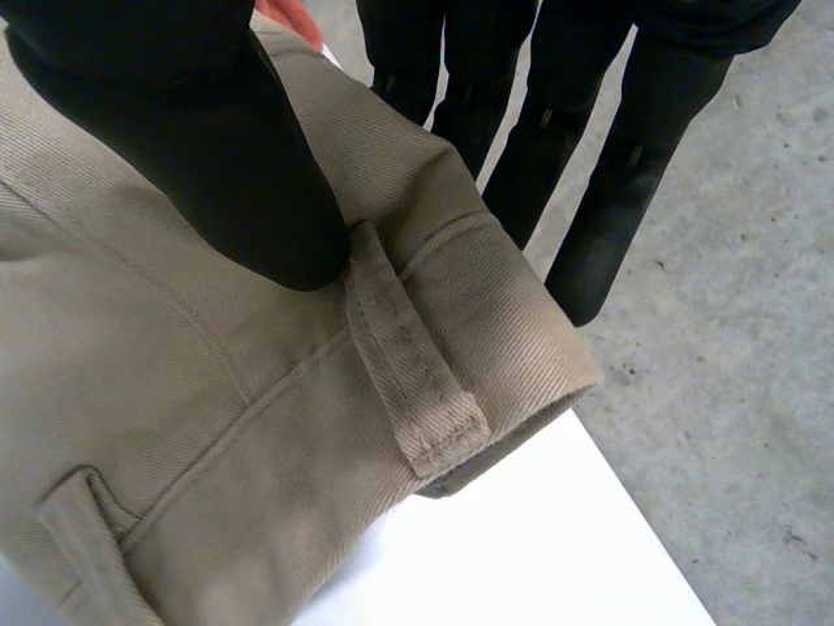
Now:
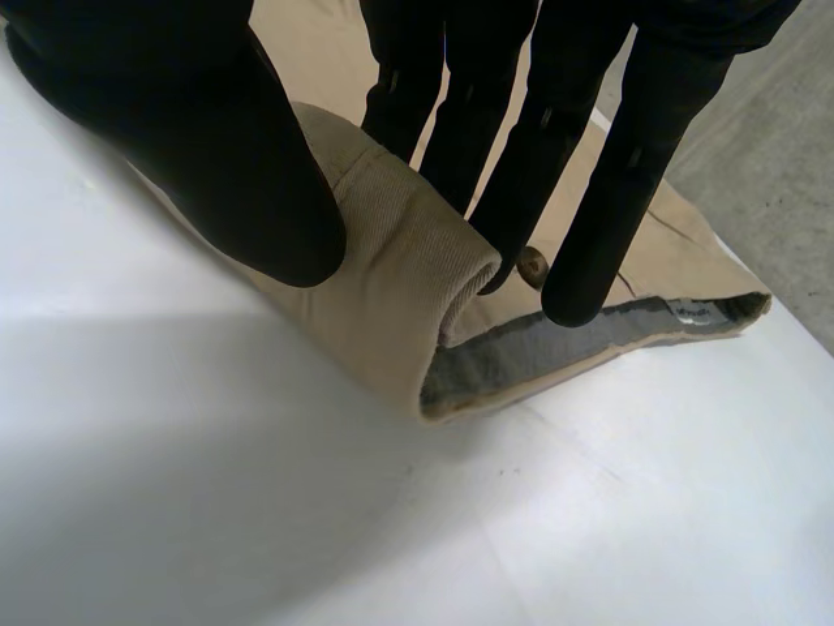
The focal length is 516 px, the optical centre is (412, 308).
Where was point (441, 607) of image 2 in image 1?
out of view
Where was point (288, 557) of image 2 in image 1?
out of view
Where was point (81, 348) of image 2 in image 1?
out of view
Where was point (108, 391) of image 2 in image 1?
out of view
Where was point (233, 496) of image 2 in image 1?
out of view
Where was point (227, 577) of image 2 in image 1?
out of view
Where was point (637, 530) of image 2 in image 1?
out of view
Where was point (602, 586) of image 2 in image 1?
out of view
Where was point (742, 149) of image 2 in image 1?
[542, 251]
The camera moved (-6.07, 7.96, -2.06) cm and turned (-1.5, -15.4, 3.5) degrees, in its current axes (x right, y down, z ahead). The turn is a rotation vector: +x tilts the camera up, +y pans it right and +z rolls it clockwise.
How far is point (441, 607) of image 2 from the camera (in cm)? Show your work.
In image 1: out of view, so can't triangulate
Depth ≈ 14.9 cm
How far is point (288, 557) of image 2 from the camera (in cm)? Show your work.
In image 1: out of view, so can't triangulate
Depth ≈ 13.7 cm
